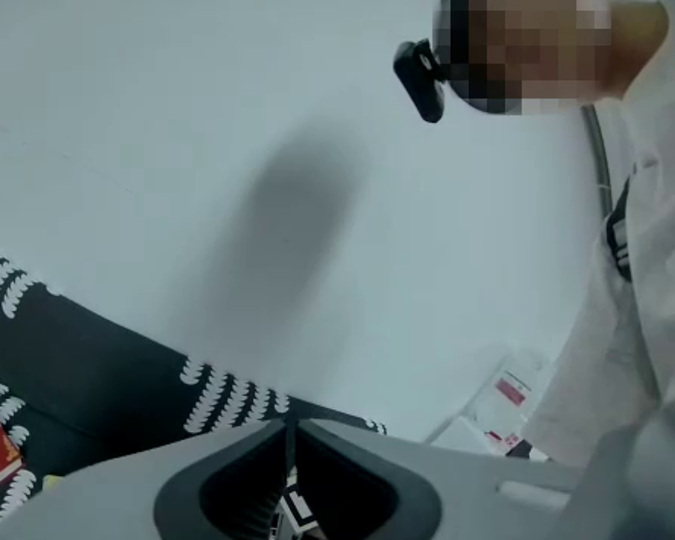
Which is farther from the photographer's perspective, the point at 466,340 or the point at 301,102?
the point at 466,340

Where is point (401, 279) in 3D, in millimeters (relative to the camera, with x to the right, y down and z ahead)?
(181, 25, 658)

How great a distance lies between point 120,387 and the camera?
0.331 m

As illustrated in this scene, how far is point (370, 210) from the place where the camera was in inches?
22.54

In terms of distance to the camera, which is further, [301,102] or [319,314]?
[319,314]

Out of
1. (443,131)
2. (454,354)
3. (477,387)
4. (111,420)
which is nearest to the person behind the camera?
(111,420)

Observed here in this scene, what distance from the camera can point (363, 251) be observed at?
58.8 centimetres

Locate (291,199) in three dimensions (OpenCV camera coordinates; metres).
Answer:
(-0.094, -0.155, 0.489)

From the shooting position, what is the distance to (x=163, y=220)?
0.385 m

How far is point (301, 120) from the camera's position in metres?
0.462

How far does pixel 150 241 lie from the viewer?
1.250 ft

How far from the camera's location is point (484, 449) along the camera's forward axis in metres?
0.826

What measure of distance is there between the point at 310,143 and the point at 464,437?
4.559ft

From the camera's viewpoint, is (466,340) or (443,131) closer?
(443,131)

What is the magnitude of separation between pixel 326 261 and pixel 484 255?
609 millimetres

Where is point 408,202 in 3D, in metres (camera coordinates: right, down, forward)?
(0.189, -0.179, 0.613)

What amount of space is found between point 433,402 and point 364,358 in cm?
54.0

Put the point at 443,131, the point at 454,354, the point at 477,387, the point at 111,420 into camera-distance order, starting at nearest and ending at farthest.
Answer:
the point at 111,420 < the point at 443,131 < the point at 454,354 < the point at 477,387

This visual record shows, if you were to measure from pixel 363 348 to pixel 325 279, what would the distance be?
0.254m

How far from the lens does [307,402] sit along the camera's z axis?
0.616 m

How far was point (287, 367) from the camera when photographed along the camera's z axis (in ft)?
1.874

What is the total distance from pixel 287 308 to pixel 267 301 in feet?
0.174

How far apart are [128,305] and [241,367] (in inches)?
12.65
